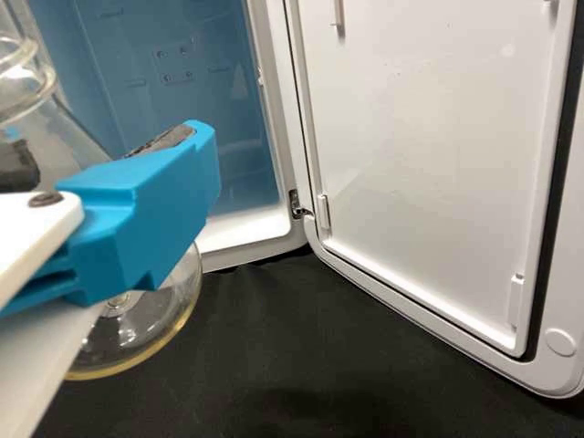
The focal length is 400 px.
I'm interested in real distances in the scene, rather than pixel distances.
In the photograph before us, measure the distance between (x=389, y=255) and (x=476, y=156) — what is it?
124 mm

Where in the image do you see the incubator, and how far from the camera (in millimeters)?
(137, 100), 542 millimeters

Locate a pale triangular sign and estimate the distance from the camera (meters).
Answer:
(239, 87), 0.559 meters

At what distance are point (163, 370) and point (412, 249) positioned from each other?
0.227 m

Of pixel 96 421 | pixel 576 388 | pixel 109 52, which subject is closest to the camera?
pixel 576 388

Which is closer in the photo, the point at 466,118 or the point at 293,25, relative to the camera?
the point at 466,118

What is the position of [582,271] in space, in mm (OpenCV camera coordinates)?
(145, 26, 198)

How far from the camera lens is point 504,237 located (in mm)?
230

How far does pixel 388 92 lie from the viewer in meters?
0.261

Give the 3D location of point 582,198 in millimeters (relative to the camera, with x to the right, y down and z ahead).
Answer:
(136, -10, 185)

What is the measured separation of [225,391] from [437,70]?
0.265 m

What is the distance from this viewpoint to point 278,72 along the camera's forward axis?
355mm

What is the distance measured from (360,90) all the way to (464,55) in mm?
84

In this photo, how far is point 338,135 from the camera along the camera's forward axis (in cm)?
32.4

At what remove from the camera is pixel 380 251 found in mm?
335

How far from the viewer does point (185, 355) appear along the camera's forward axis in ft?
1.137

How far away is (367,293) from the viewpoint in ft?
1.233

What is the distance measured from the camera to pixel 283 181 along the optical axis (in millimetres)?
415
